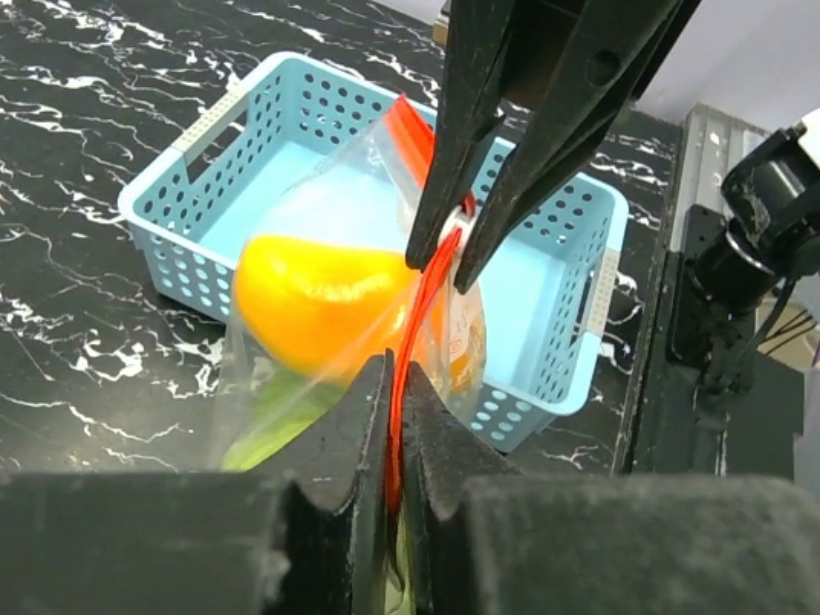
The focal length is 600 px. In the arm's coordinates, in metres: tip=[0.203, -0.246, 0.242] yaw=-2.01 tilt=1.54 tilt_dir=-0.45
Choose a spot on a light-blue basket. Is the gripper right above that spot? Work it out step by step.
Light-blue basket: at (546, 283)
Going straight down, the gripper lands at: (308, 588)
Error right in the image ≈ 0.167 m
Error up in the image ≈ 0.233 m
Image right, in the arm's axes = (cos(yaw), sin(yaw)) = (cos(-2.01), sin(-2.01)) = (-0.425, -0.905)
Image up, in the arm's axes = (-sin(yaw), cos(yaw)) = (0.905, -0.425)
Move = error right × image right + error up × image up = 0.167 × (-0.425, -0.905) + 0.233 × (0.905, -0.425) = (0.140, -0.250) m
Goal = tip + move = (0.203, -0.246) + (0.140, -0.250) = (0.343, -0.496) m
Length of the move = √(0.140² + (-0.250)²) = 0.287 m
Lined up (within 0.02 m)? 0.287 ≥ 0.02, so no
